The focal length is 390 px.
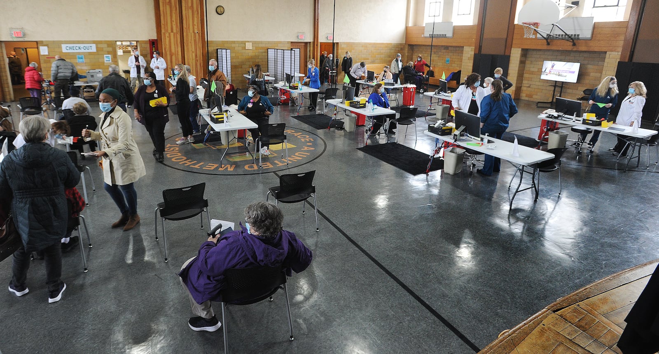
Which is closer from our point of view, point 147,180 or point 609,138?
point 147,180

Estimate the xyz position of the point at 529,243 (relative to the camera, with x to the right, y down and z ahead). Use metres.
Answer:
(2.32, 0.78, 4.51)

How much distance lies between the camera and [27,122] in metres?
3.02

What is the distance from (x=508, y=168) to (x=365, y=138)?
3.15 m

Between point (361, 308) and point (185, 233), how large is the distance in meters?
2.33

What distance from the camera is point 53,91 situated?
1180cm

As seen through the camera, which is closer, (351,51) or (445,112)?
(445,112)

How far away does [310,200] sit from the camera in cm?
556

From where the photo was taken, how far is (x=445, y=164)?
6.79 metres

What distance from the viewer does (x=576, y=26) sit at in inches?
502

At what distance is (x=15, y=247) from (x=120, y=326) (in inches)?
42.2

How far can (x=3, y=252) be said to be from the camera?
9.91 feet

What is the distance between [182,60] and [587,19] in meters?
14.0

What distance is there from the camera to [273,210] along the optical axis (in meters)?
2.54

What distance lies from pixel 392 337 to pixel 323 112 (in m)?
9.46

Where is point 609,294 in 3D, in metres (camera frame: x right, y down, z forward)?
(1.63, 0.69, 2.26)

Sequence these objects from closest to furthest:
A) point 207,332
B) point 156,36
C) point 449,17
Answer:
1. point 207,332
2. point 156,36
3. point 449,17

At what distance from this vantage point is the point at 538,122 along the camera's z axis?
11.2 m

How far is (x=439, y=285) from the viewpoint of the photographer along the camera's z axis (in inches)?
145

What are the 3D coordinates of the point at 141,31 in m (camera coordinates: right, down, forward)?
(-6.65, -5.14, 13.68)

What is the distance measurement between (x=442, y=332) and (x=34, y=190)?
3415 mm

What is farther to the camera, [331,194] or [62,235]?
[331,194]

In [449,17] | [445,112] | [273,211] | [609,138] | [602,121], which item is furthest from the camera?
[449,17]
